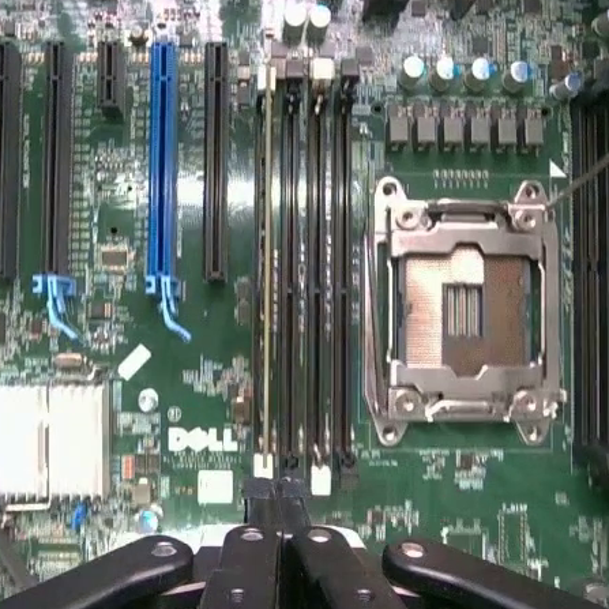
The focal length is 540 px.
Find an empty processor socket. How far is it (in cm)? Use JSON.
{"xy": [469, 312], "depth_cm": 20.6}
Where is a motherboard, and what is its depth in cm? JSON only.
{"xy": [136, 394], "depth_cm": 20.7}
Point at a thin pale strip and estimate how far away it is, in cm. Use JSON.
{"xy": [267, 271], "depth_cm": 20.5}
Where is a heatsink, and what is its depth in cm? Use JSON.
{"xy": [42, 440], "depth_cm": 19.7}
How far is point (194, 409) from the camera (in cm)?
20.7
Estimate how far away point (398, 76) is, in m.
0.210
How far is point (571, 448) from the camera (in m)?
0.208
